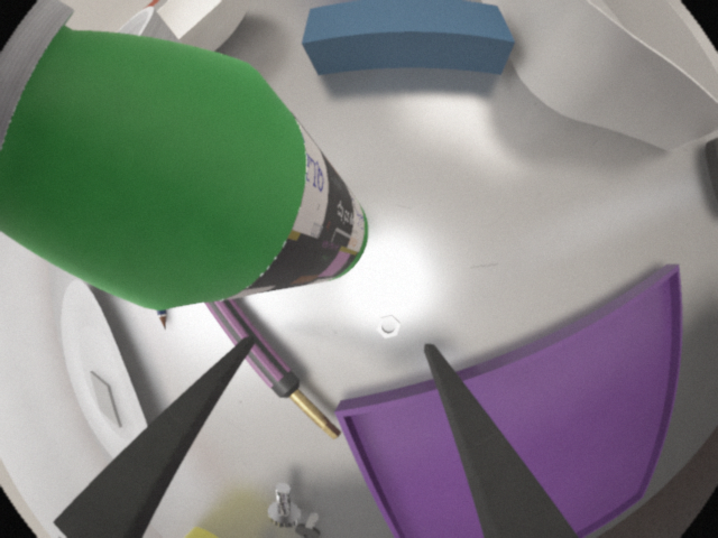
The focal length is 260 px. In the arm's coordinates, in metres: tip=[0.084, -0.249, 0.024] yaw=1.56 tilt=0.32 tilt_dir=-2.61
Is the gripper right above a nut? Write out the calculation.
Nut: at (386, 332)
Going straight down, the gripper lands at: (342, 339)
Error right in the picture ≈ 0.022 m
Error up in the picture ≈ 0.006 m
Picture right, in the arm's axes = (cos(yaw), sin(yaw)) = (cos(1.56), sin(1.56)) = (0.011, 1.000)
Picture up, in the arm's axes = (-sin(yaw), cos(yaw)) = (-1.000, 0.011)
Move = error right * picture right + error up * picture up = 0.022 * (0.011, 1.000) + 0.006 * (-1.000, 0.011) = (-0.006, 0.022) m
New position = tip + move = (0.084, -0.249) + (-0.006, 0.022) = (0.078, -0.227) m
Length of the move = sqrt((-0.006)^2 + 0.022^2) = 0.023 m
Lined up (within 0.02 m)? 0.023 >= 0.02, so no
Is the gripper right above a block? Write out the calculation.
Block: at (407, 36)
Going straight down, the gripper lands at: (342, 339)
Error right in the picture ≈ 0.033 m
Error up in the picture ≈ 0.155 m
Picture right, in the arm's axes = (cos(yaw), sin(yaw)) = (cos(1.56), sin(1.56)) = (0.011, 1.000)
Picture up, in the arm's axes = (-sin(yaw), cos(yaw)) = (-1.000, 0.011)
Move = error right * picture right + error up * picture up = 0.033 * (0.011, 1.000) + 0.155 * (-1.000, 0.011) = (-0.155, 0.035) m
New position = tip + move = (0.084, -0.249) + (-0.155, 0.035) = (-0.071, -0.214) m
Length of the move = sqrt((-0.155)^2 + 0.035^2) = 0.159 m
Lined up (within 0.02 m)? 0.159 >= 0.02, so no
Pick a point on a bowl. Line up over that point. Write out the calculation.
Bowl: at (206, 26)
Going straight down, the gripper lands at: (342, 339)
Error right in the picture ≈ -0.097 m
Error up in the picture ≈ 0.202 m
Picture right, in the arm's axes = (cos(yaw), sin(yaw)) = (cos(1.56), sin(1.56)) = (0.011, 1.000)
Picture up, in the arm's axes = (-sin(yaw), cos(yaw)) = (-1.000, 0.011)
Move = error right * picture right + error up * picture up = -0.097 * (0.011, 1.000) + 0.202 * (-1.000, 0.011) = (-0.203, -0.095) m
New position = tip + move = (0.084, -0.249) + (-0.203, -0.095) = (-0.119, -0.344) m
Length of the move = sqrt((-0.203)^2 + (-0.095)^2) = 0.224 m
Already lined up (within 0.02 m)? 0.224 >= 0.02, so no
